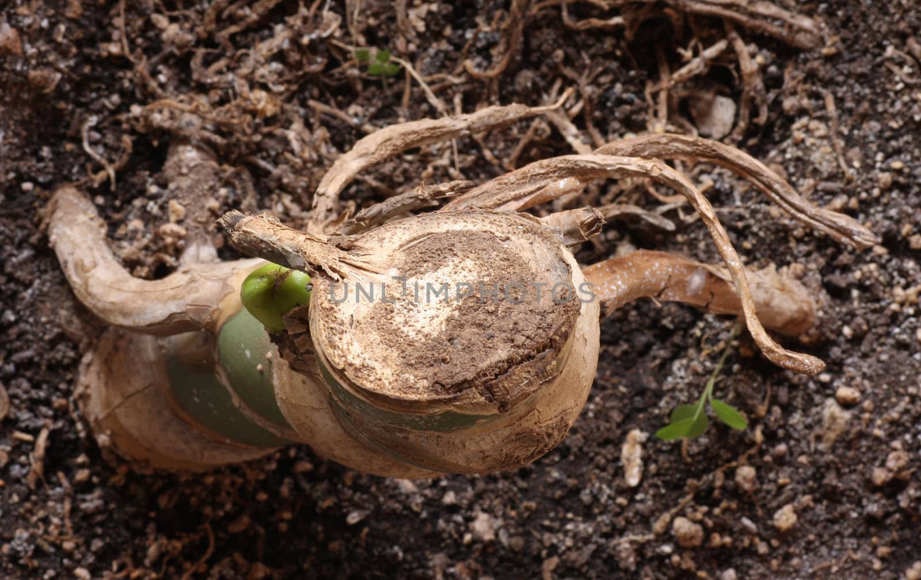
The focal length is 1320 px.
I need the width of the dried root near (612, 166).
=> 0.6 centimetres
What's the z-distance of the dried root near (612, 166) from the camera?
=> 16.3 centimetres
